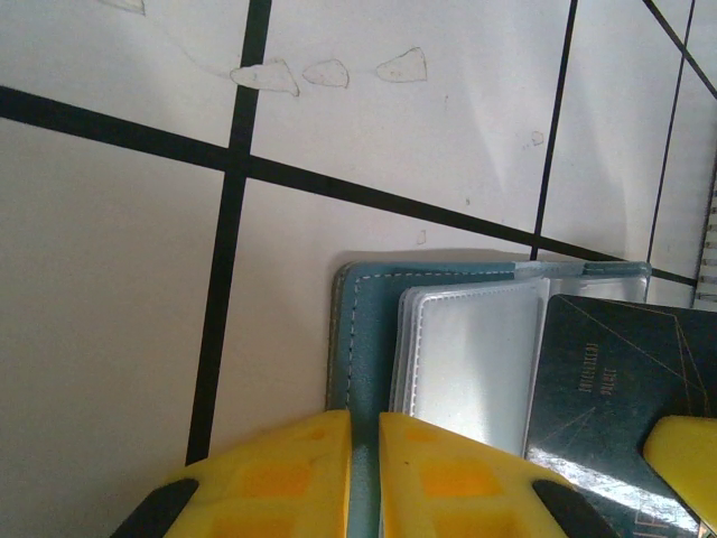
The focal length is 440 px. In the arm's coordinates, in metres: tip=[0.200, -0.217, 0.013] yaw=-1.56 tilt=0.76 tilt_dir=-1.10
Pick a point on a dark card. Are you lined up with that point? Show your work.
Dark card: pixel (623, 364)
Where the gripper would land, going straight down: (358, 430)
Offset right in the image ≈ 0.080 m
Offset up in the image ≈ 0.002 m
Image right, in the arm's axes = (cos(yaw), sin(yaw)) = (cos(-1.56), sin(-1.56)) = (0.011, -1.000)
Image up, in the arm's axes = (-sin(yaw), cos(yaw)) = (1.000, 0.011)
Move = offset right × image right + offset up × image up = 0.080 × (0.011, -1.000) + 0.002 × (1.000, 0.011) = (0.003, -0.080) m
Target = tip + move = (0.200, -0.217) + (0.003, -0.080) = (0.203, -0.297) m
Length of the move = √(0.003² + (-0.080)²) = 0.080 m
Lined up (within 0.02 m)? 0.080 ≥ 0.02, so no
